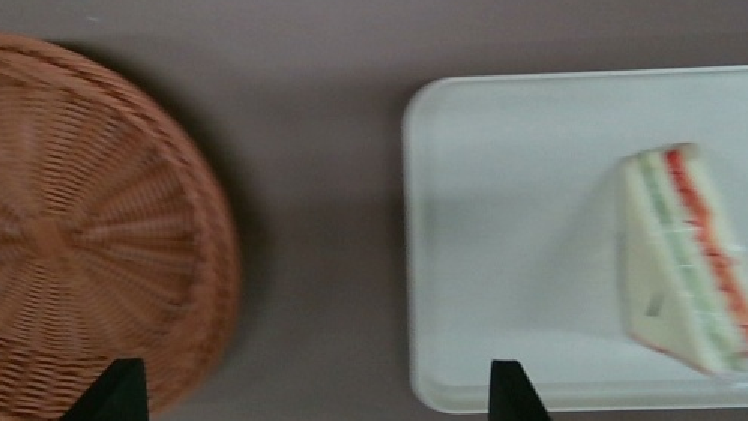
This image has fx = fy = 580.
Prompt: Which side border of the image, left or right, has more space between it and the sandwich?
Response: left

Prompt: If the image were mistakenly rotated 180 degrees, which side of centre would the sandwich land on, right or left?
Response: left

